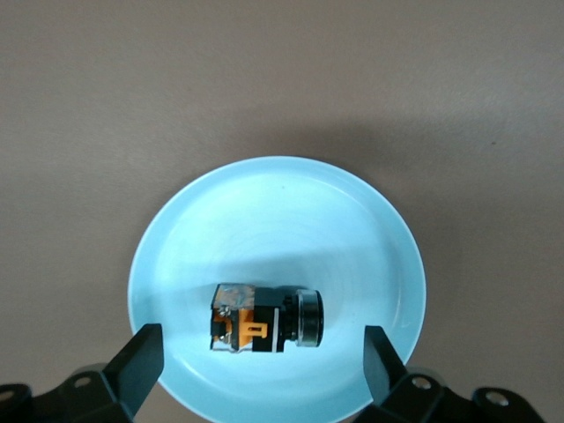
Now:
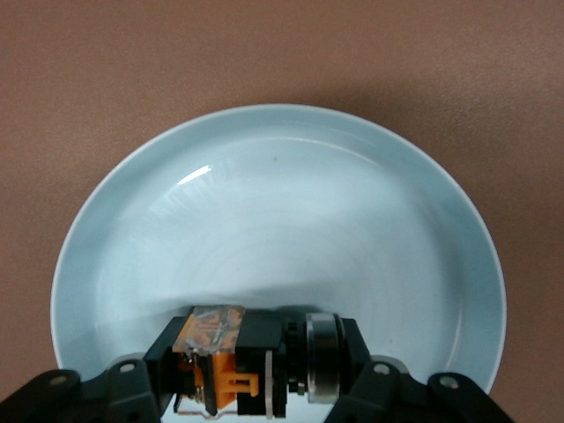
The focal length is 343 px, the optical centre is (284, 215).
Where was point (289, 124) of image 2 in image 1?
[294, 167]
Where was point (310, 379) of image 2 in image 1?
[300, 329]
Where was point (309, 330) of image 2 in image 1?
[300, 300]
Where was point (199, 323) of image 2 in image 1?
[226, 293]
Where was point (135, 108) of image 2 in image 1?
[191, 148]
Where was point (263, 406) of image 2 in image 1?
[271, 344]
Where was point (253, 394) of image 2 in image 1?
[263, 336]
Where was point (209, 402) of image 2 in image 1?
[234, 342]
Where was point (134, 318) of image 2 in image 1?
[178, 290]
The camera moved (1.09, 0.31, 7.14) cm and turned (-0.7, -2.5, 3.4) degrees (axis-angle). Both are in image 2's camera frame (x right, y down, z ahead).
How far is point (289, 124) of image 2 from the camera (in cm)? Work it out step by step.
In image 1: (294, 167)
Lens distortion: small
Corrected for the turn = (294, 167) rotated by (0.7, 2.5, -3.4) degrees = (306, 162)
Parallax in y = 162 - 124 = 38 px
Pixels from centre = 162 - 215 = -53 px
Depth = (focal length · move down - pixels from centre · move ahead) / parallax = (343 · 0.31 - (-53) · 7.14) / 38 = (106.33 - (-378.42)) / 38 = 484.75 / 38 = 12.8 cm
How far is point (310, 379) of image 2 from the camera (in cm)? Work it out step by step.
In image 1: (300, 329)
Lens distortion: small
Corrected for the turn = (300, 329) rotated by (0.7, 2.5, -3.4) degrees = (322, 323)
Parallax in y = 323 - 379 = -56 px
Pixels from centre = 323 - 215 = 108 px
Depth = (focal length · move down - pixels from centre · move ahead) / parallax = (343 · 0.31 - 108 · 7.14) / (-56) = (106.33 - 771.12) / (-56) = -664.79 / (-56) = 11.9 cm
